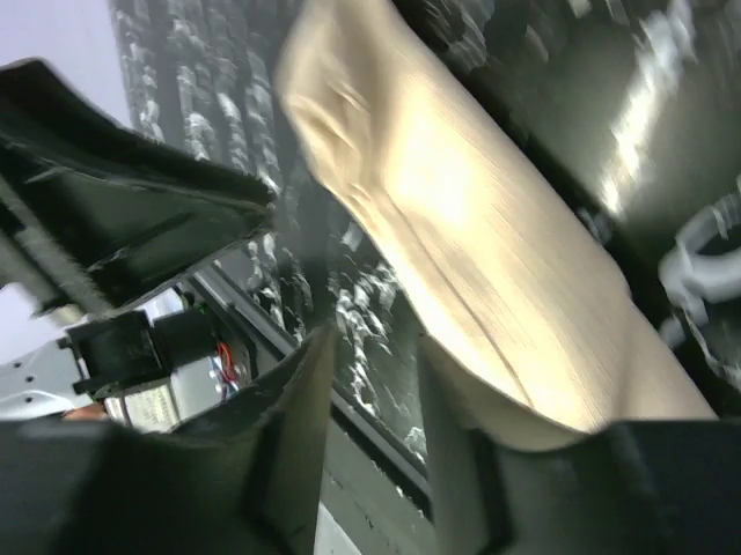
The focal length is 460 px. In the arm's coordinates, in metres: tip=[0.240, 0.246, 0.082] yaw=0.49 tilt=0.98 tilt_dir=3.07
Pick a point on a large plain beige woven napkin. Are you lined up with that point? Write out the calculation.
Large plain beige woven napkin: at (507, 282)
Spot straight below the gripper: (468, 299)
Gap right in the picture ≈ 0.012 m
Gap up in the picture ≈ 0.010 m
Picture right, in the arm's axes = (cos(yaw), sin(yaw)) = (cos(0.49), sin(0.49)) = (0.882, 0.471)
Picture up, in the arm's axes = (-sin(yaw), cos(yaw)) = (-0.471, 0.882)
Move = gap right · picture right + gap up · picture up = 0.012 · (0.882, 0.471) + 0.010 · (-0.471, 0.882) = (0.006, 0.014) m
New position = tip + move = (0.240, 0.246) + (0.006, 0.014) = (0.246, 0.260) m
Distance to move = √(0.006² + 0.014²) = 0.015 m
Lined up (within 0.02 m)? 0.015 < 0.02, so yes
